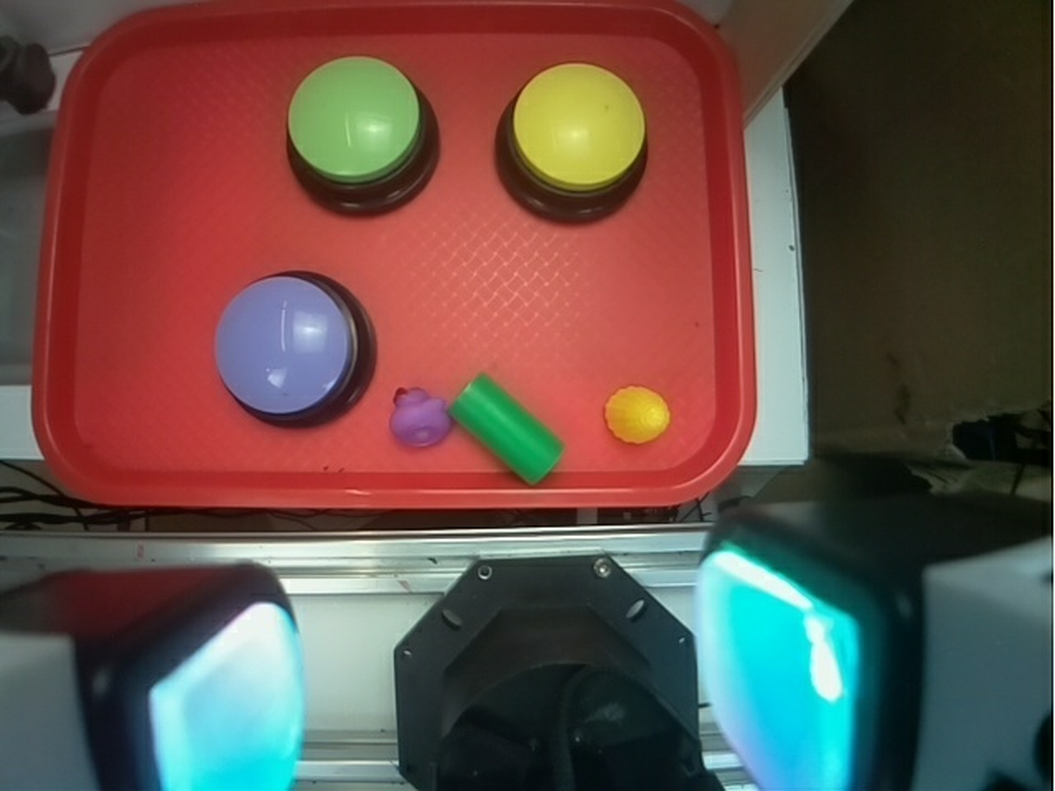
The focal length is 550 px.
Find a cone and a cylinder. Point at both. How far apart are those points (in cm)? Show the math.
Cone: pixel (637, 414), depth ≈ 29.1 cm
Cylinder: pixel (510, 429), depth ≈ 28.1 cm
Offset in the image plane ≈ 6.8 cm
Depth offset = 29.1 - 28.1 = 1.0 cm
Distance = √(offset in the image plane² + depth offset²) = √(6.8² + 1.0²) = 6.9 cm
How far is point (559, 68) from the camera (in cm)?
28.8
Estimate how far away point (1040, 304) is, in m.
0.216
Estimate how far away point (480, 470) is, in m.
0.306
